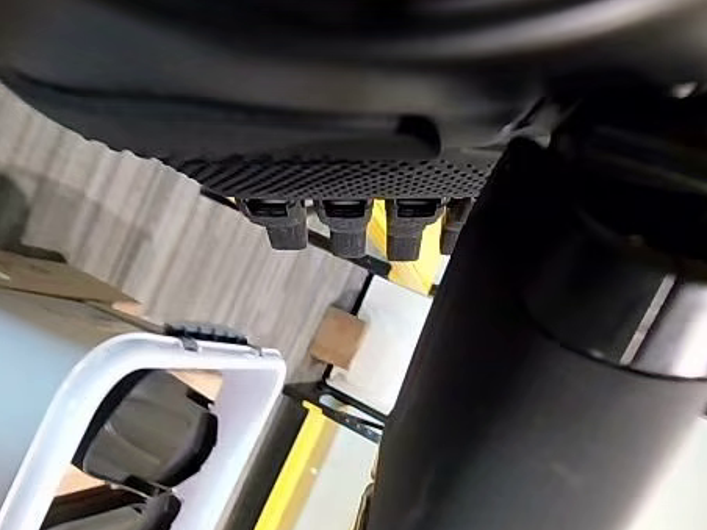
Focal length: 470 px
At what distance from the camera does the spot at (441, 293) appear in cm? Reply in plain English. The estimated depth of the spot at (441, 293) from the camera is 6.5 centimetres.
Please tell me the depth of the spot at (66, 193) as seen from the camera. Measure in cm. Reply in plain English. In camera coordinates, the spot at (66, 193) has a depth of 81.9 centimetres.
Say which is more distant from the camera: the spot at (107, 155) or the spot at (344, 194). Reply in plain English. Between the spot at (107, 155) and the spot at (344, 194), the greater distance from the camera belongs to the spot at (107, 155).
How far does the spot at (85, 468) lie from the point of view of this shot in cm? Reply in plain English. The picture puts the spot at (85, 468) at a depth of 48.0 centimetres.
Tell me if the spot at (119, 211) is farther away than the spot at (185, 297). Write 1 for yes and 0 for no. 0
